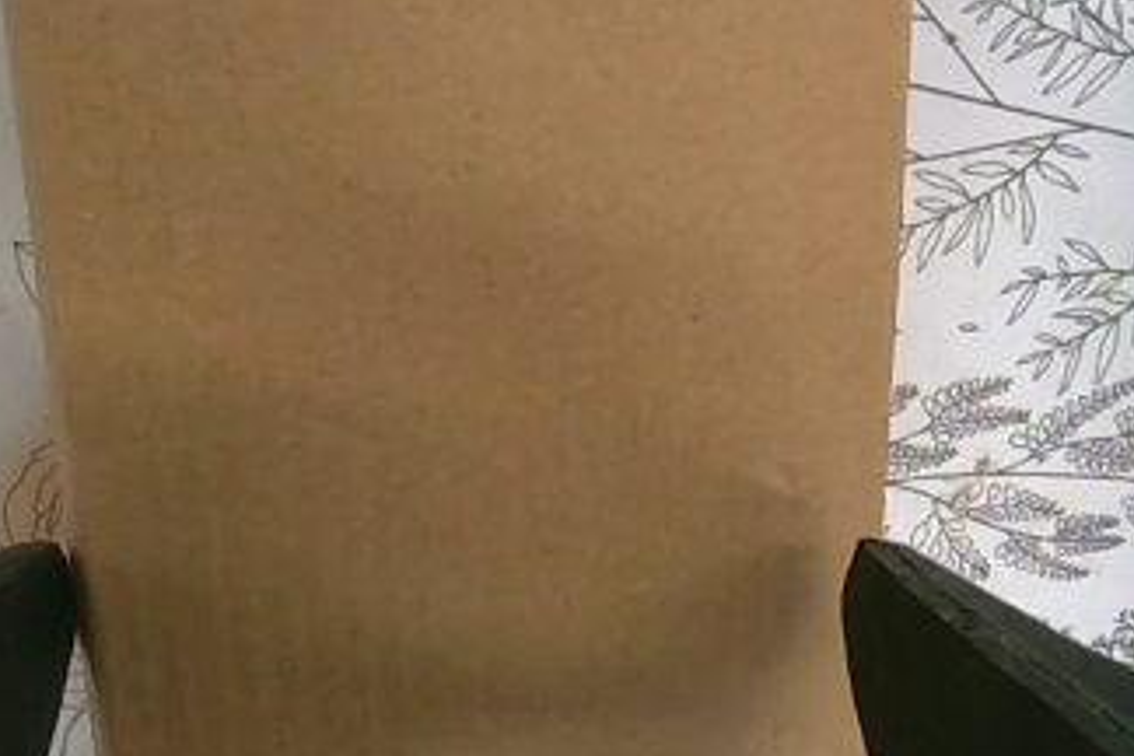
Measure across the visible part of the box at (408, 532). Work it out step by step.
Actual size ≈ 9.0 cm
Edge pixels: (73, 539), (881, 524)
Size in the image = √((881 − 73)² + (539 − 524)²) = 808 px
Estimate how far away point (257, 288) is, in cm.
13.5
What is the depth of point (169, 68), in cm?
12.8
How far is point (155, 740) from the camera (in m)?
0.15
